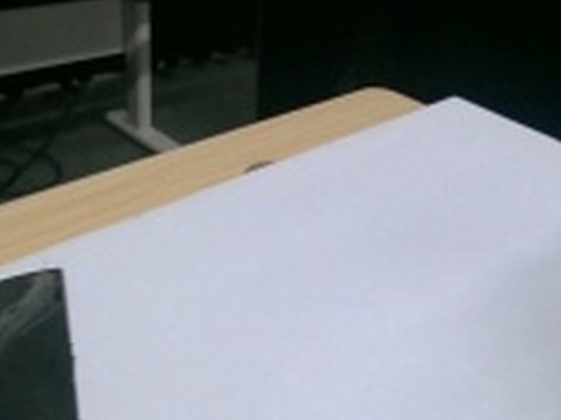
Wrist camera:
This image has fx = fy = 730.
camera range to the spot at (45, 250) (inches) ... 19.5
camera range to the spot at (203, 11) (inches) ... 105.0
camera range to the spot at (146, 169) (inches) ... 23.7
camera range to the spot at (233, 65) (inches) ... 108.7
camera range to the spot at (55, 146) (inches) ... 81.8
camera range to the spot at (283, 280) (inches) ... 18.2
